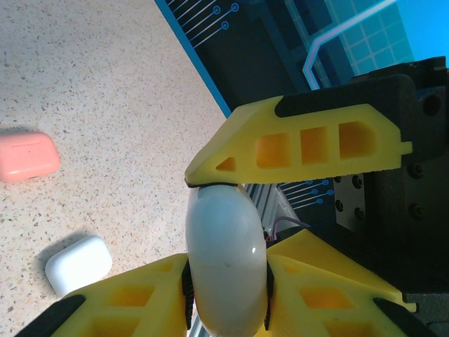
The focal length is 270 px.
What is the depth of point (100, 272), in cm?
27.1
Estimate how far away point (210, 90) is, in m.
0.658
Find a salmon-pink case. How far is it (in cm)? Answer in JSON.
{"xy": [29, 154], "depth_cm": 25.1}
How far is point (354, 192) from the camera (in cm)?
12.9
